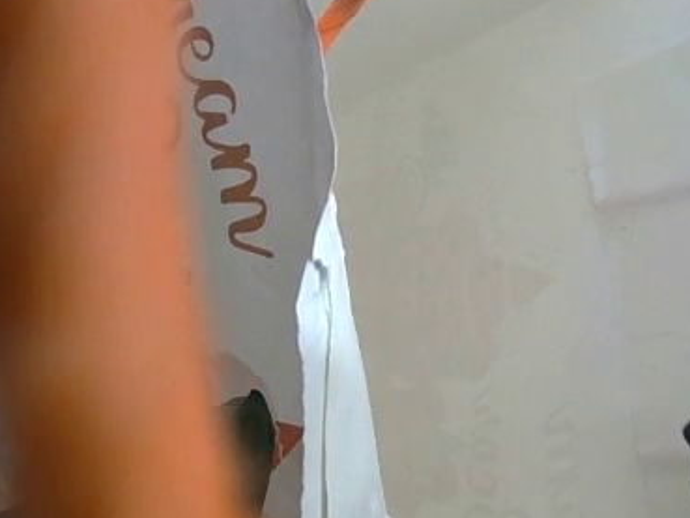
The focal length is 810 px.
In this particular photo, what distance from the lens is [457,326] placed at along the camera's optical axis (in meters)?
0.246

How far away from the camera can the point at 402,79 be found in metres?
0.261

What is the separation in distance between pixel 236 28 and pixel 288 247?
0.039 meters

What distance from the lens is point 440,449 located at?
24.4cm

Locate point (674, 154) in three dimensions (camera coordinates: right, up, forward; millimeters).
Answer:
(91, 30, 216)

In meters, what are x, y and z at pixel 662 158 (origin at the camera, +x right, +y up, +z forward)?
(0.089, 0.029, 0.218)

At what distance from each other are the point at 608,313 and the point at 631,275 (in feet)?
0.041

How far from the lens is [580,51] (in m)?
0.234

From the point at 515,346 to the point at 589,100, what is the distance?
0.249 ft

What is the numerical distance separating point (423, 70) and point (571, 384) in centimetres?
10.8

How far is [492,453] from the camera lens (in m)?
0.235

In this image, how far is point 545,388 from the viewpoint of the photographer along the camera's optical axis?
0.230 metres

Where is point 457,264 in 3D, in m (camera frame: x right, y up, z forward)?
(0.035, -0.002, 0.248)

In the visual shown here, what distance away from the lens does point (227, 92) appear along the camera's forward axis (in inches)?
5.58

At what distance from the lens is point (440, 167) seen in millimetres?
253

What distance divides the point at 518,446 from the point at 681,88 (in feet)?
0.369

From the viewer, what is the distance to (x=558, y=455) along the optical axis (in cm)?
22.5

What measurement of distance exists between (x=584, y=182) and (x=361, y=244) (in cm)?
7.4
